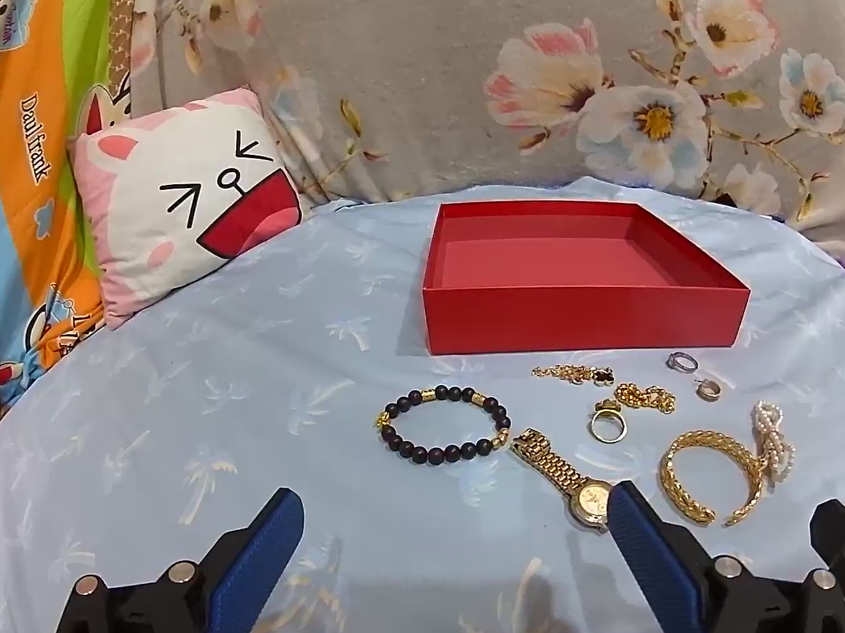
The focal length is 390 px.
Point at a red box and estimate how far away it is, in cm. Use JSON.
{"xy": [588, 296], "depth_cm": 23.4}
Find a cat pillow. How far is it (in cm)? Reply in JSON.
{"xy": [180, 189], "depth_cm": 39.4}
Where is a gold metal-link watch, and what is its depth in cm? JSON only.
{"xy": [588, 494], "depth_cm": 16.1}
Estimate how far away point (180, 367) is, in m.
0.278
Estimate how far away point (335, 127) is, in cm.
53.1
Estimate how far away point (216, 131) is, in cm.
42.9
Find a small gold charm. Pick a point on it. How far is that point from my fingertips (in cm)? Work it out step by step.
Where the fingertips would meet: at (451, 477), depth: about 13.1 cm
Small gold charm: at (574, 373), depth: about 23.8 cm
Ahead = object depth - fingertip depth = 23.8 - 13.1 = 10.7 cm
Right of the fingertips: about 7.6 cm
Down from the fingertips: about -3.5 cm
Total distance = sqrt(ahead^2 + right^2 + down^2) = sqrt(10.7^2 + 7.6^2 + (-3.5)^2) = 13.6 cm
